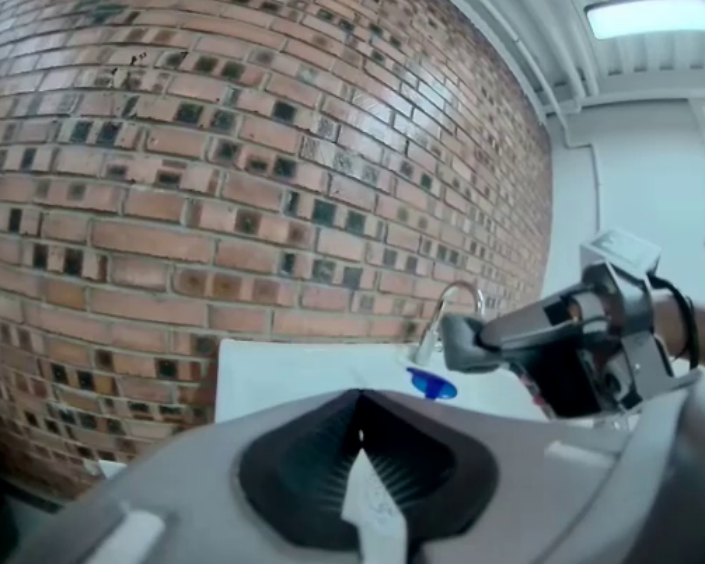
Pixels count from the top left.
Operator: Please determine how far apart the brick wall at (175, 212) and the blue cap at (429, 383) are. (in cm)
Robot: 44.3 cm or so.
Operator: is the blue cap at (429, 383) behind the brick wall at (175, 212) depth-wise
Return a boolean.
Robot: False
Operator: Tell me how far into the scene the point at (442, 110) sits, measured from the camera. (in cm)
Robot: About 54.3 cm from the camera.
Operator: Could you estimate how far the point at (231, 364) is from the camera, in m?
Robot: It's roughly 0.342 m from the lens.
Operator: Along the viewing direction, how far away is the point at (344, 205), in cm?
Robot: Roughly 44.6 cm.
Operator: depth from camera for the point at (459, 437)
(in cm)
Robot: Its depth is about 5.6 cm.
